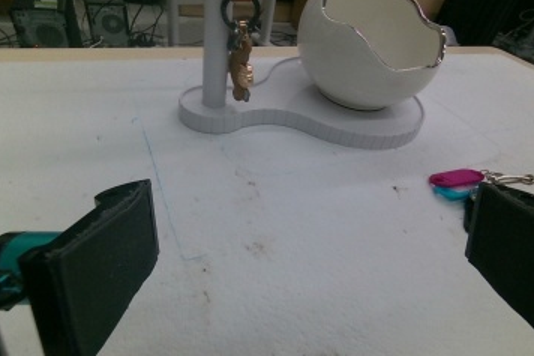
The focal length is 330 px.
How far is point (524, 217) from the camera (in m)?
0.071
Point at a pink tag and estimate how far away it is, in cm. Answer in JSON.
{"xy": [458, 178], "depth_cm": 27.1}
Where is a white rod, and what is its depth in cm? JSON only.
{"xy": [216, 29], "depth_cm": 23.4}
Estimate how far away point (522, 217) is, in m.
0.071
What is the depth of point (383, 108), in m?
0.329
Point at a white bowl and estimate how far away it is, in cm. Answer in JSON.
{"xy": [368, 72], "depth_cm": 26.6}
